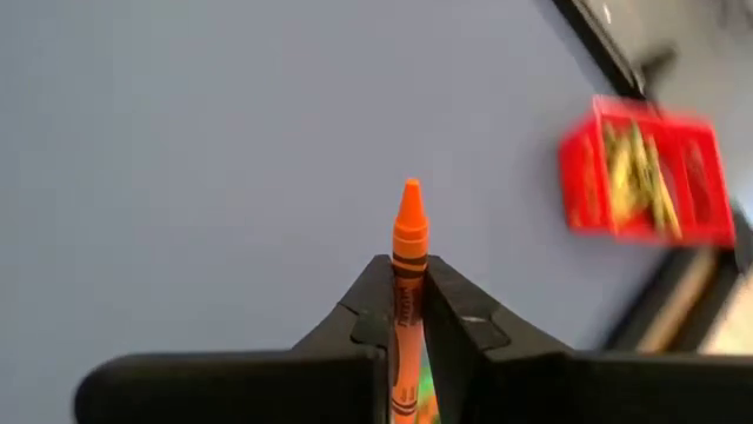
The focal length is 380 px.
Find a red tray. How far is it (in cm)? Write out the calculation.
Location: (684, 133)
Opposite edges: (560, 162), (723, 179)
Size in pixels = sqrt((723 - 560)^2 + (179 - 162)^2) = 164 px
Actual size ≈ 16.2 cm
Distance from the camera = focal length * actual size / size in pixels = 380 * 16.2 / 164 = 37.5 cm
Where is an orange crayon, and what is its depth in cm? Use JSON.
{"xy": [412, 223], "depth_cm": 9.1}
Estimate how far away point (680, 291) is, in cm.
36.2
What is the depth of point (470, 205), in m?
0.32
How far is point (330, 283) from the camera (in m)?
0.27
